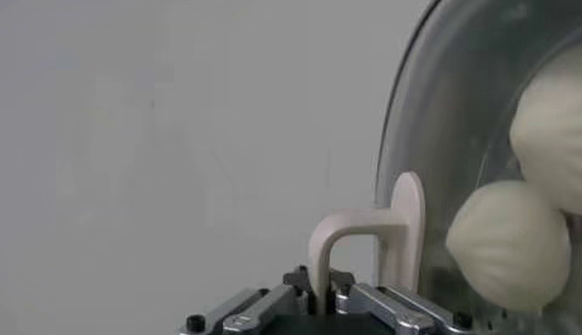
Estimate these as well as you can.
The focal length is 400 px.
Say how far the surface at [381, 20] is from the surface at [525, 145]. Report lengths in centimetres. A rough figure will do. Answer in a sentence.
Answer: The surface at [381, 20] and the surface at [525, 145] are 37 cm apart.
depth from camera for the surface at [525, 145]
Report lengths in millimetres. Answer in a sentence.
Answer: The surface at [525, 145] is at a depth of 175 mm.
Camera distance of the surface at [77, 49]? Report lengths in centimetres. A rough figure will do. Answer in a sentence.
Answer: The estimated depth of the surface at [77, 49] from the camera is 49 cm.
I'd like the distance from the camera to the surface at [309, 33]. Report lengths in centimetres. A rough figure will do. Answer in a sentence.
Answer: The depth of the surface at [309, 33] is 50 cm.
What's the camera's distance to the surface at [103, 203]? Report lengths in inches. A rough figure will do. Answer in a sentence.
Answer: The surface at [103, 203] sits 20 in from the camera.
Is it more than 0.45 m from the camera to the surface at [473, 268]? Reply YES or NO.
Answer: NO
